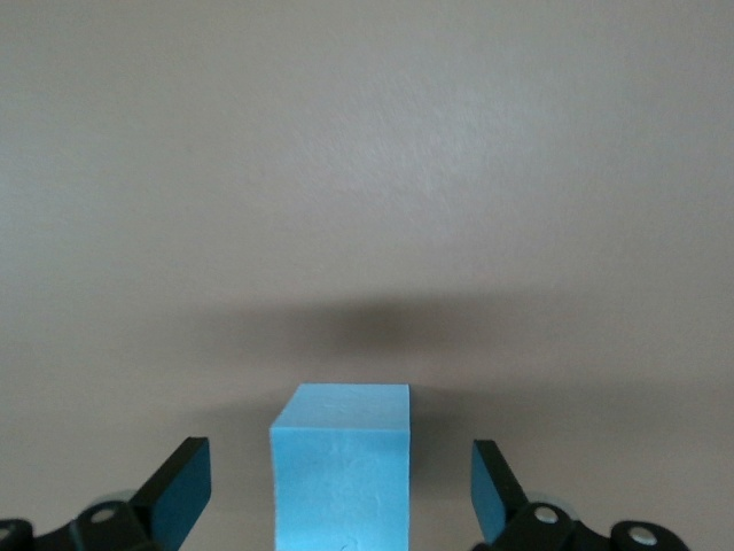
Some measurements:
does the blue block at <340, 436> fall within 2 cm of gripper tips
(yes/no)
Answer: Yes
